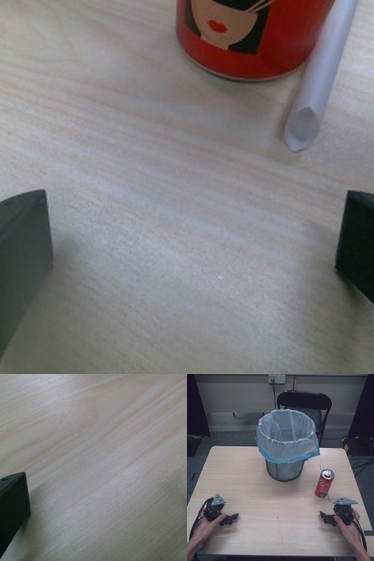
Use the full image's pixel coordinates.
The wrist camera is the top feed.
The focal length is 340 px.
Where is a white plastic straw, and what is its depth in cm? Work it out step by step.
Location: (318, 74)
Endpoints: (306, 69), (334, 79)
Apparent size = sqrt((334 - 306)**2 + (79 - 69)**2) = 30 px
True size ~ 1.0 cm
Depth = focal length * true size / apparent size = 340 * 1.0 / 30 = 11.3 cm
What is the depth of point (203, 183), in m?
0.115
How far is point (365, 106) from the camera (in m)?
0.132
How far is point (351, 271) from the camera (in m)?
0.087
